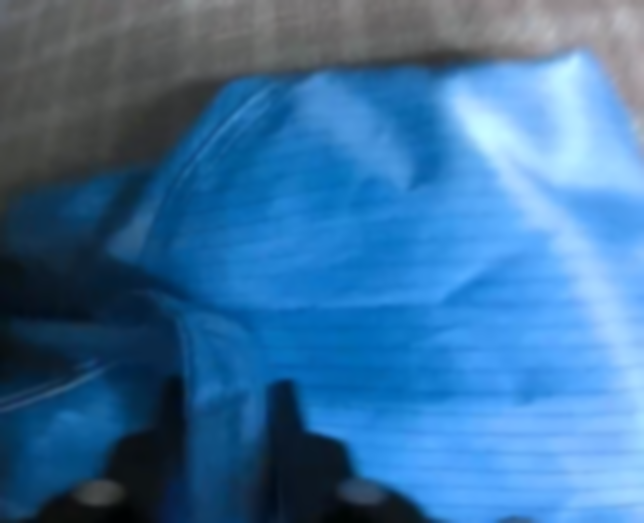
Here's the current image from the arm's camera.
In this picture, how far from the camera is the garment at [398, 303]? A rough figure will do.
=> Around 0.14m
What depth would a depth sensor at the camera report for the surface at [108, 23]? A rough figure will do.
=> Around 0.24m
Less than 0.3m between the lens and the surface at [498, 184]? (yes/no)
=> Yes
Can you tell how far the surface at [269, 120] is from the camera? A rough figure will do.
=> Around 0.15m
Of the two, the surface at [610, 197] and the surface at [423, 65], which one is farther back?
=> The surface at [423, 65]
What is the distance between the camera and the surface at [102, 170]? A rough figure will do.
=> Around 0.21m
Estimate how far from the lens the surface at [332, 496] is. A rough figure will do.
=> Around 0.09m
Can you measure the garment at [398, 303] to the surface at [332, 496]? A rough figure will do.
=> Around 0.06m
